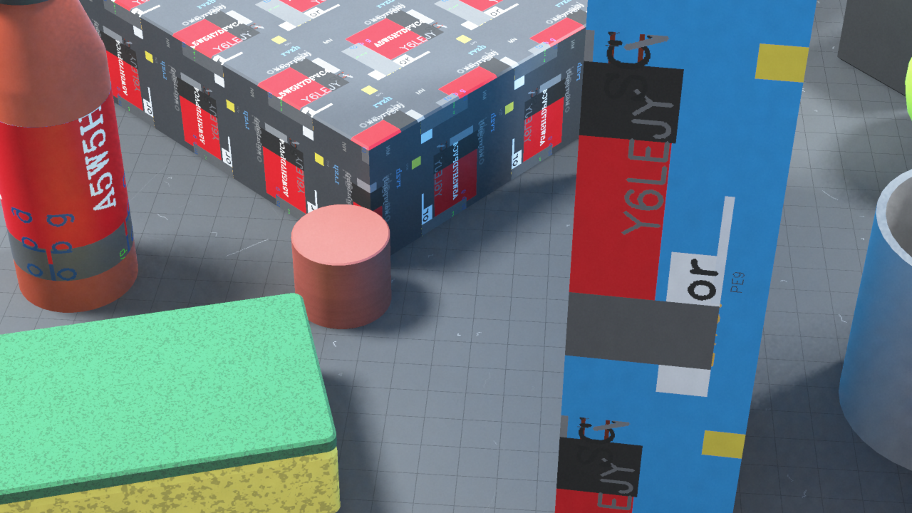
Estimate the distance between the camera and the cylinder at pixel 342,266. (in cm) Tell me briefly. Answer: 57 centimeters, roughly.
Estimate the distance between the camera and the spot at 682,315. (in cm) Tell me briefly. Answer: 46 centimeters, roughly.
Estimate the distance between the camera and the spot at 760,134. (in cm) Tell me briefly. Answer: 42 centimeters, roughly.
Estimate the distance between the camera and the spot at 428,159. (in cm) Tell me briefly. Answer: 61 centimeters, roughly.
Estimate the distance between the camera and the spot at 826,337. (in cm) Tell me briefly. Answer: 59 centimeters, roughly.
